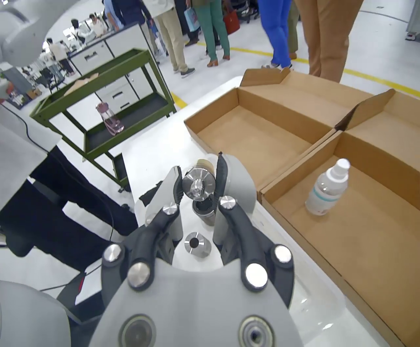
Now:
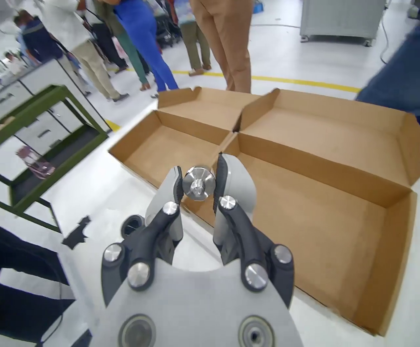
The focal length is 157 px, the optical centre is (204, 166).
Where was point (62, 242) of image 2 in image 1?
[140, 197]
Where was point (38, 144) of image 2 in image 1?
[112, 103]
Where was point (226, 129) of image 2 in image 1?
[327, 125]
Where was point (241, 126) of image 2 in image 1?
[349, 125]
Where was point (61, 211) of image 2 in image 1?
[132, 167]
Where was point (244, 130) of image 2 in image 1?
[350, 131]
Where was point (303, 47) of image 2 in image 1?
[407, 46]
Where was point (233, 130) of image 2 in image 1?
[337, 128]
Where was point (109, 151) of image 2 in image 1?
[185, 121]
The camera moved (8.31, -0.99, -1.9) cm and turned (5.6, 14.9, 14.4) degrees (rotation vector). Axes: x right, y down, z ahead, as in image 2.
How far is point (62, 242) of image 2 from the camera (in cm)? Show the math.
In image 1: (140, 197)
Lens distortion: too large to triangulate
Depth ≈ 27.7 cm
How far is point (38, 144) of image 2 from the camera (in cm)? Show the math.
In image 1: (112, 103)
Lens distortion: too large to triangulate
Depth ≈ 145.8 cm
